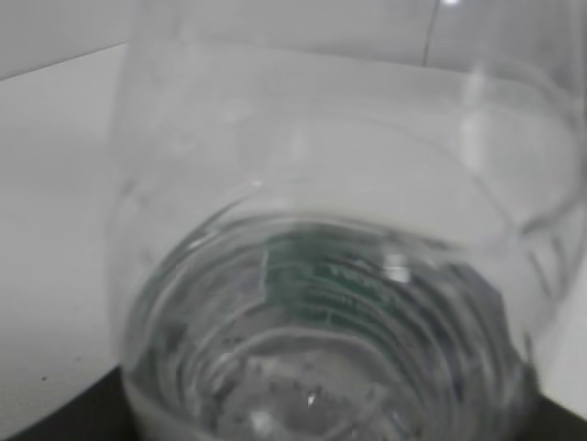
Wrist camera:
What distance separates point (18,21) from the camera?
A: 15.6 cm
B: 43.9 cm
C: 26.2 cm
B: 43.9 cm
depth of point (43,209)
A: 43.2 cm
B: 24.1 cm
B: 24.1 cm
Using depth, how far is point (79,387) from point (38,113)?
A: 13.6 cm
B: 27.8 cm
B: 27.8 cm
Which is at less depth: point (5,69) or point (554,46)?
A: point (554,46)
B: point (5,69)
B: point (5,69)
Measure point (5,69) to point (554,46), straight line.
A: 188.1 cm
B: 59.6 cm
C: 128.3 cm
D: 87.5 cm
B: 59.6 cm
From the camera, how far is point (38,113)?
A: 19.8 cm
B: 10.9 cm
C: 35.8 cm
C: 35.8 cm
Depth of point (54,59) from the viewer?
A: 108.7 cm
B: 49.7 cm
B: 49.7 cm
